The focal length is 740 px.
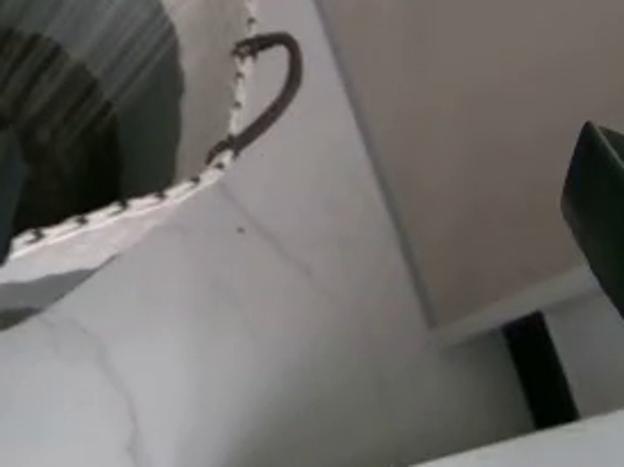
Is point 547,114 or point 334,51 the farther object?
point 334,51

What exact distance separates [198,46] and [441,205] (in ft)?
2.266

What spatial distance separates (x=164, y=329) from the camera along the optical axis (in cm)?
102.7

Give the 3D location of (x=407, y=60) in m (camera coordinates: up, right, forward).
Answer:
(0.338, 0.182, 1.418)

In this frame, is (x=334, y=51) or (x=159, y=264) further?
(x=334, y=51)

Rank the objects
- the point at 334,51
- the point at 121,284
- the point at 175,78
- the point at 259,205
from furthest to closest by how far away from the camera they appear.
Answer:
the point at 334,51 → the point at 259,205 → the point at 121,284 → the point at 175,78

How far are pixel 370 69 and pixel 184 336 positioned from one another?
0.706 m

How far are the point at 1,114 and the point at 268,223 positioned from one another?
18.50 inches

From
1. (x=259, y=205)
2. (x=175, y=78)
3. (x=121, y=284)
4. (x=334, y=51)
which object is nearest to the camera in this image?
(x=175, y=78)

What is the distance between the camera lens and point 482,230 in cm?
130.5

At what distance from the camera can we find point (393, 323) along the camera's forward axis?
1.330 metres

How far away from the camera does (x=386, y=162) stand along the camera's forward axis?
1437mm

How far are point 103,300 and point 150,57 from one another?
0.337 meters

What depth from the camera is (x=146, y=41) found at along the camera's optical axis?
2.848 ft

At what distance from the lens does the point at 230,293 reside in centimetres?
112.2

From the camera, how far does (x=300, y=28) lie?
1.505m

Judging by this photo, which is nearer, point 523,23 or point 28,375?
point 28,375

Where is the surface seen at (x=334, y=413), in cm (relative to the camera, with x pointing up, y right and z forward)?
(-27.6, 3.1, 117.2)

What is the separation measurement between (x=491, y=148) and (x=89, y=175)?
705mm

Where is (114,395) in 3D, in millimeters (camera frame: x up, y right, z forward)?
(-208, -257, 948)

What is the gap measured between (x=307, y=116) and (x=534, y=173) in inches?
16.50

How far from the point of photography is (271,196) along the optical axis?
4.095 feet

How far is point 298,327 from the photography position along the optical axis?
3.893 ft
